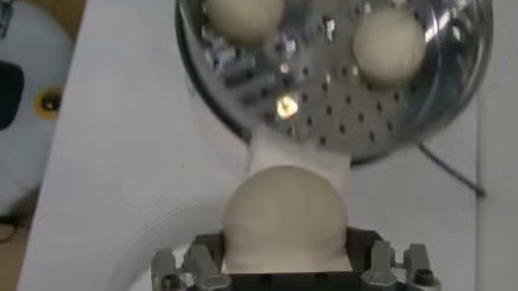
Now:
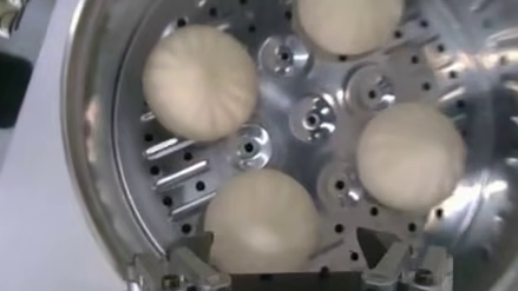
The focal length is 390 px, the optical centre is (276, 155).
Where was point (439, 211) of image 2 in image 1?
[413, 88]
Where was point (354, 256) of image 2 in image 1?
[360, 119]
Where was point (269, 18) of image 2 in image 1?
out of view
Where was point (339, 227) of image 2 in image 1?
[348, 99]
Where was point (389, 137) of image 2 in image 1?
[375, 28]
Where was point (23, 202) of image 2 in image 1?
[79, 137]
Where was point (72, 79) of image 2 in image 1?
out of view
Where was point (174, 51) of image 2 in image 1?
out of view
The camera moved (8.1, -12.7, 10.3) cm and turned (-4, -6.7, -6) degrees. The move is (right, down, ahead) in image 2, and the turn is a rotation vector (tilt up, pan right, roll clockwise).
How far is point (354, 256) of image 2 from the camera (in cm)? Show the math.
Same point in image 1: (360, 119)
Lens distortion: small
Corrected for the turn = (360, 119) rotated by (4, 6.7, 6) degrees = (415, 102)
Parallax in y = 102 - 256 = -154 px
Pixels from centre = 102 - 155 = -53 px
Depth = (focal length · move down - pixels from centre · move ahead) / parallax = (390 · (-12.7) - (-53) · 10.3) / (-154) = (-4953 - (-545.9)) / (-154) = -4407.1 / (-154) = 28.6 cm
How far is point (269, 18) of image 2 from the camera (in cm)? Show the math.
Same point in image 1: out of view, so can't triangulate
Depth by eye ≈ 28.7 cm
